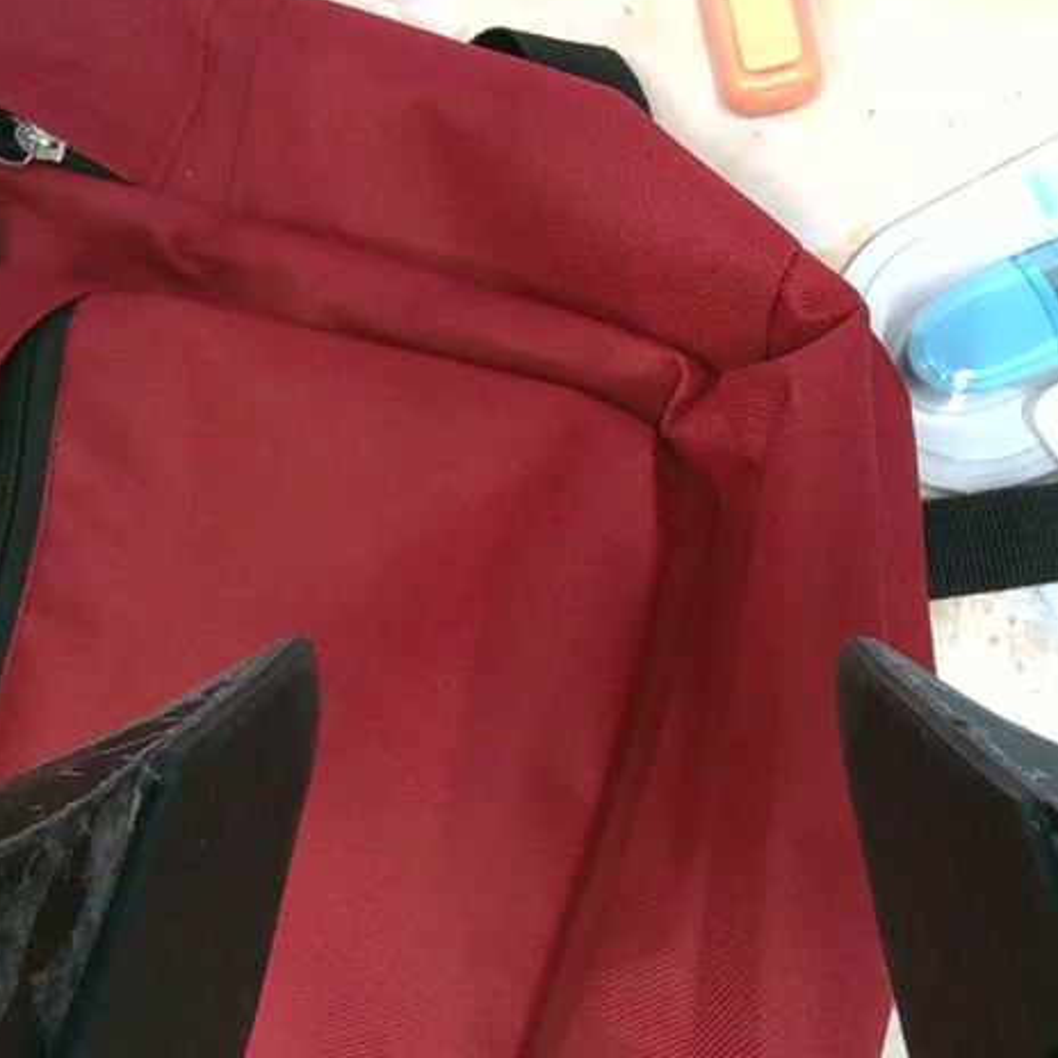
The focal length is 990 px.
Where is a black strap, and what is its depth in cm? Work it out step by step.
Position in the image: (584, 60)
Edge pixels: (495, 28), (639, 85)
Apparent span = sqrt((639 - 495)**2 + (85 - 28)**2) = 155 px
True span ~ 3.8 cm
Depth = focal length * true span / apparent span = 990 * 3.8 / 155 = 24.3 cm
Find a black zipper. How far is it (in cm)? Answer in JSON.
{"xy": [7, 498], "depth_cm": 22.9}
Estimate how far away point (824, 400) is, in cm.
18.3
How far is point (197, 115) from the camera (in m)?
0.251
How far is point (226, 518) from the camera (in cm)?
22.5
